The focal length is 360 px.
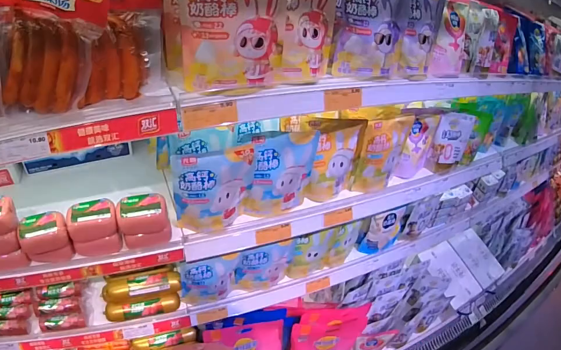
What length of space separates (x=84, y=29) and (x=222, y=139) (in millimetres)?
385

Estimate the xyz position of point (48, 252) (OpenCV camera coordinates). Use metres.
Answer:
(-0.447, 0.157, 0.585)

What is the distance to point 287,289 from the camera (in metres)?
1.093

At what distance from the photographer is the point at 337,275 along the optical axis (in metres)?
1.177

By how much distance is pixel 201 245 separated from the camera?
75.9 centimetres

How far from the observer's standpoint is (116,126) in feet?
1.618

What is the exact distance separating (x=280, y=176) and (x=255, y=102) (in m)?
0.227

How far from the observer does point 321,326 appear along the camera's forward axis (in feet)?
3.374

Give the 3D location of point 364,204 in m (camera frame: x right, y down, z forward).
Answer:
(0.231, 0.077, 0.945)

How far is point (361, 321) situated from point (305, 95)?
0.767 meters

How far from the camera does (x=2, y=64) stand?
39.7 cm

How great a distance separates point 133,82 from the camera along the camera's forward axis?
51.0cm

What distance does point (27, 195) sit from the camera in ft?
2.518

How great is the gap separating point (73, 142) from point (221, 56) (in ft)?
0.859

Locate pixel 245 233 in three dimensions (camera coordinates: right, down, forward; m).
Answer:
(-0.077, 0.132, 0.804)

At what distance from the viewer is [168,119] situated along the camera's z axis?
0.525 metres

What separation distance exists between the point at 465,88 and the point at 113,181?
0.955 metres

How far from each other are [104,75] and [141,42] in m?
0.080
